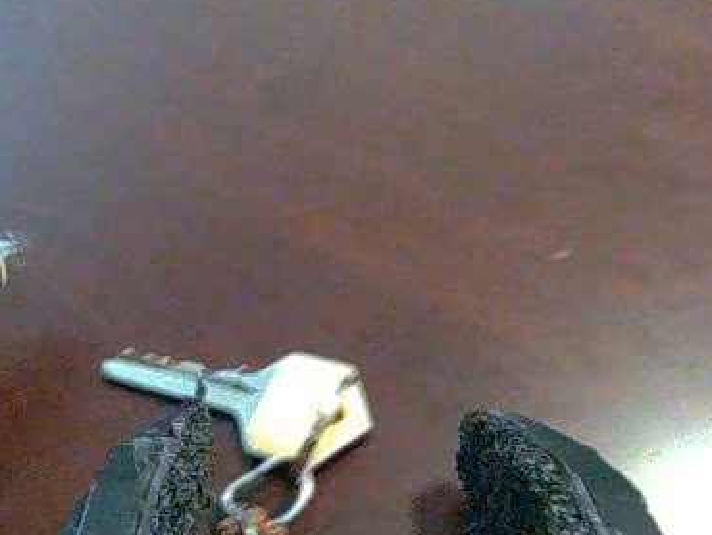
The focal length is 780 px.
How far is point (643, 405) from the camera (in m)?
0.12
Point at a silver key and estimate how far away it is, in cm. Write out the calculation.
Pixel: (276, 403)
Edges: (102, 375), (372, 420)
Size in the image = √((372 - 102)² + (420 - 375)²) = 274 px
Actual size ≈ 4.8 cm
Depth = focal length × actual size / size in the image = 780 × 4.8 / 274 = 13.7 cm
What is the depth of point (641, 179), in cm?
14.8
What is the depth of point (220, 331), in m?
0.14
